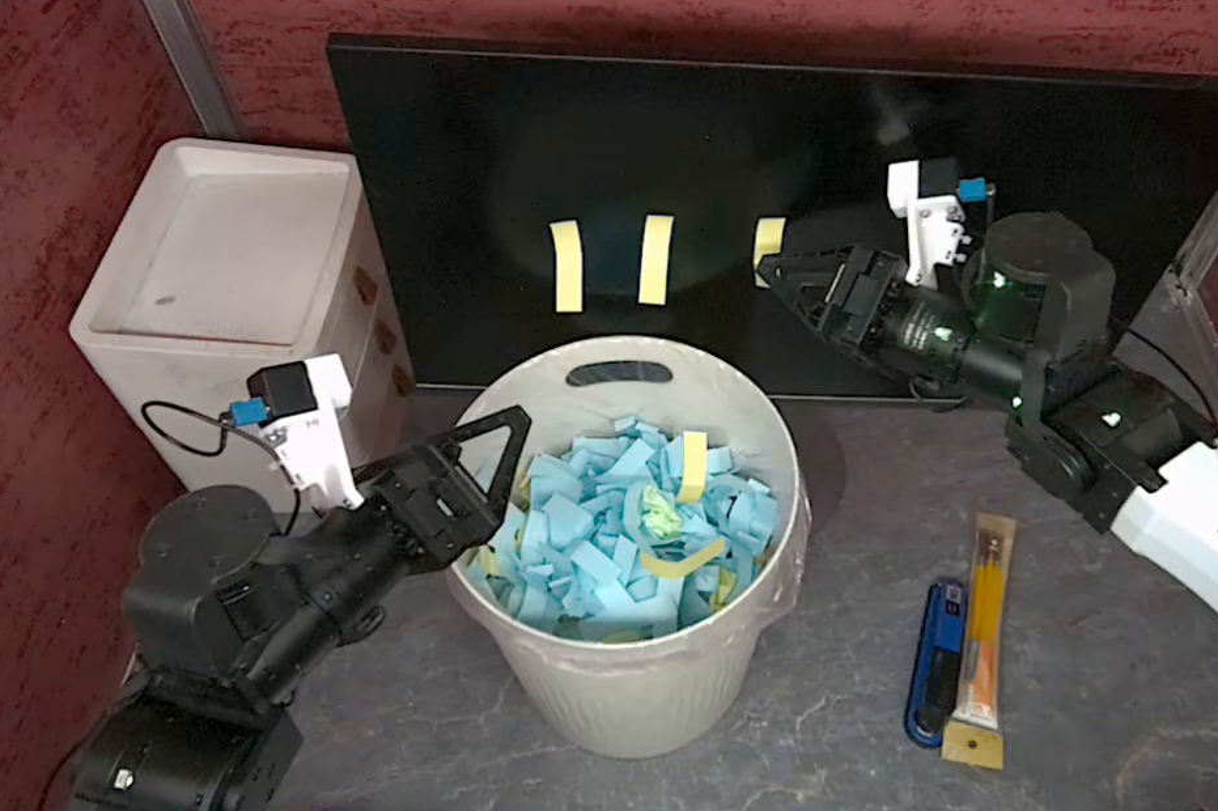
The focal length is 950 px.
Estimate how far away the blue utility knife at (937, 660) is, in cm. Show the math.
Physical size ≈ 15.0 cm
Opposite edges: (924, 743), (950, 578)
Apparent size = √((950 - 924)² + (743 - 578)²) = 167 px
Distance = focal length · physical size / apparent size = 950 · 15.0 / 167 = 85.3 cm
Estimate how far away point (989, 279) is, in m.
0.54
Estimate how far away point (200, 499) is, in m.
0.45
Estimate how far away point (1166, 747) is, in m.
0.85
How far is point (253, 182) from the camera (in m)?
0.96
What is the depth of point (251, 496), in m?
0.46
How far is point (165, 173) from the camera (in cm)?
93.9
